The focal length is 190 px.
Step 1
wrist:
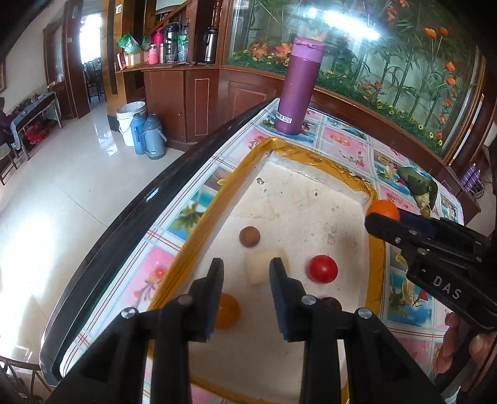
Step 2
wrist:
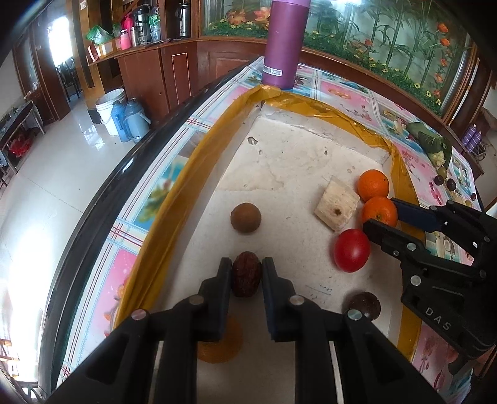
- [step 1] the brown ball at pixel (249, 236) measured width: 2 centimetres
